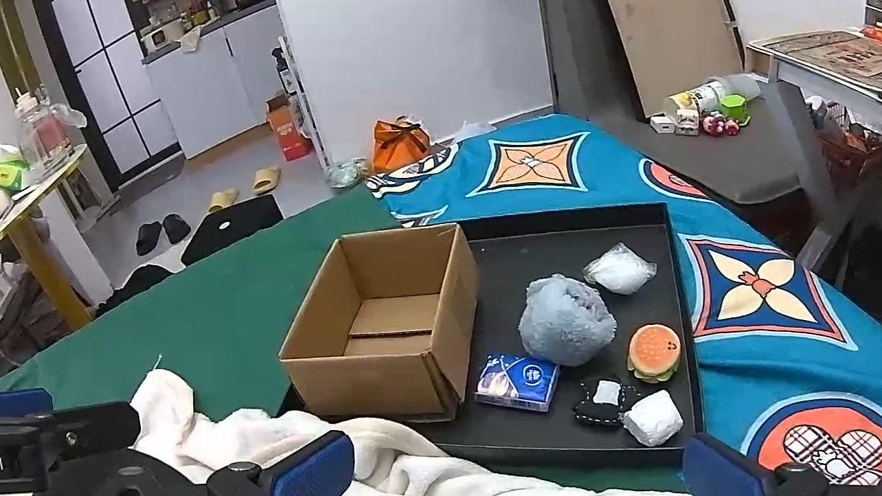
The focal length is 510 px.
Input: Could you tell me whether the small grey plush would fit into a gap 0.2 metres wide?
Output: Yes
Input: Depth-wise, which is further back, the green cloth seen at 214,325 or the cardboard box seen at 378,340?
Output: The green cloth
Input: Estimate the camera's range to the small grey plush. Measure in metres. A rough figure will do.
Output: 0.46 metres
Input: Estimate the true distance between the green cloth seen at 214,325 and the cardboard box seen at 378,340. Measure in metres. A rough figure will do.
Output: 0.31 metres
